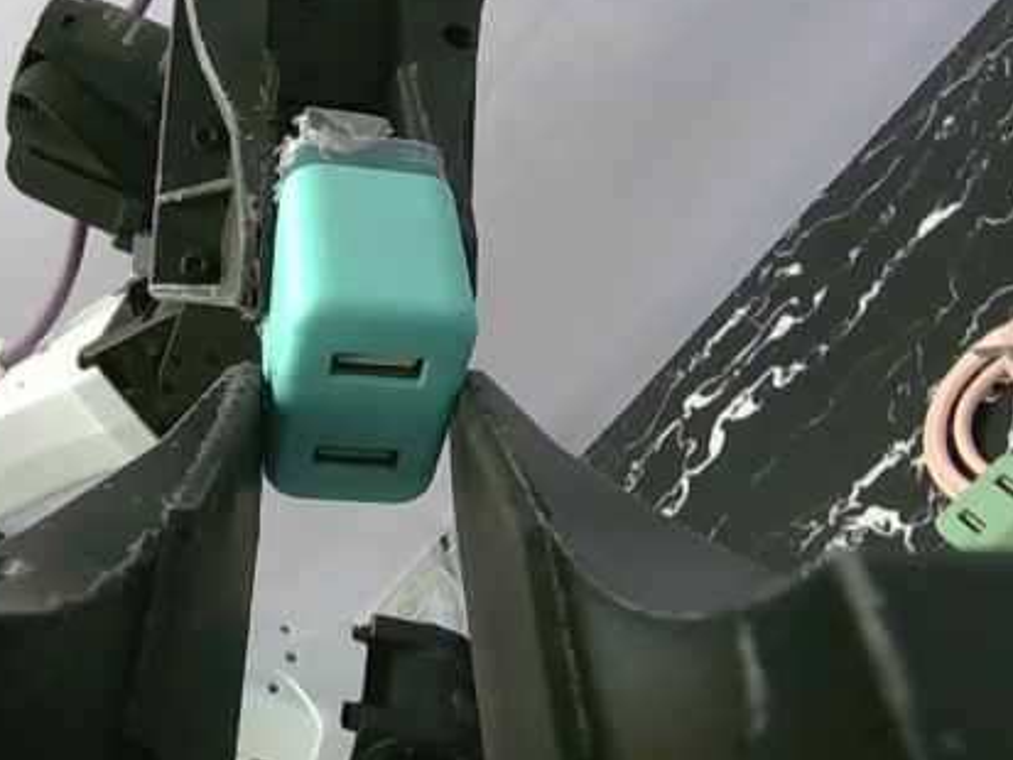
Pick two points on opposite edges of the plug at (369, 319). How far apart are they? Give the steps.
True size ≈ 5.4 cm
Opposite edges: (369, 143), (369, 501)
Size in pixels = 501 - 143 = 358 px
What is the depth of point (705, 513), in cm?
57.4
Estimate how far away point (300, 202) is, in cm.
13.7
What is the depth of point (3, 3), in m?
0.65
